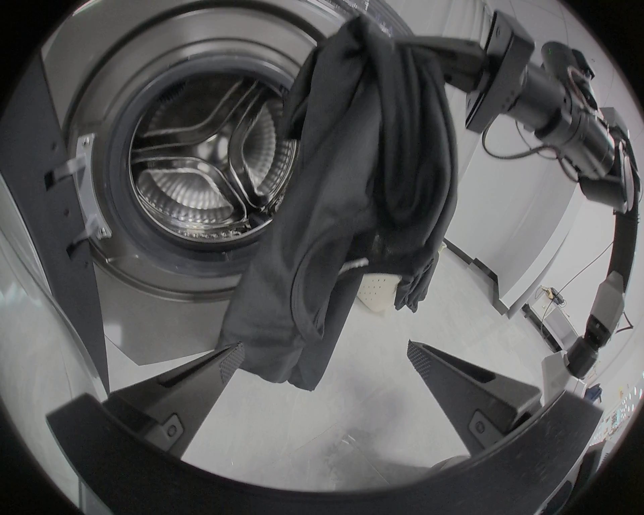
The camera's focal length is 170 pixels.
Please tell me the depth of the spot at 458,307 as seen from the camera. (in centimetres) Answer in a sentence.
The camera is 100.2 cm from the spot at 458,307.
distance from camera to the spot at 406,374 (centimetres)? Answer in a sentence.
The camera is 53.8 cm from the spot at 406,374.
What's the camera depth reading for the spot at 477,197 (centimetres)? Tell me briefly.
Somewhere near 161.8 cm.
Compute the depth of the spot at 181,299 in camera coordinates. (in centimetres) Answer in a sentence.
I'd estimate 26.2 cm.
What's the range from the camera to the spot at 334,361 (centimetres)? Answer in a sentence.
It's 52.2 cm away.
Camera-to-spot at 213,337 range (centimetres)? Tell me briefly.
Around 38.0 cm.
